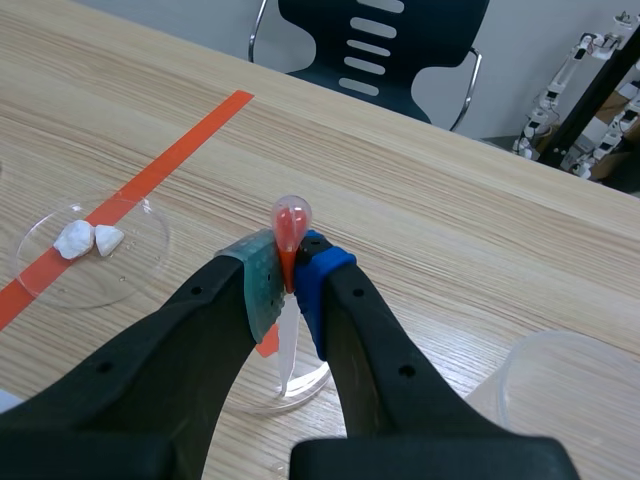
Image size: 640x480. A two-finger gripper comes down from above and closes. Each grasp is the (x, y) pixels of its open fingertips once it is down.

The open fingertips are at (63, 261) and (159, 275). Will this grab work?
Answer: No

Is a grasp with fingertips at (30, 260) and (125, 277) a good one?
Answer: No

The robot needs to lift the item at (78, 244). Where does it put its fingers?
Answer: [[75, 277], [103, 221]]

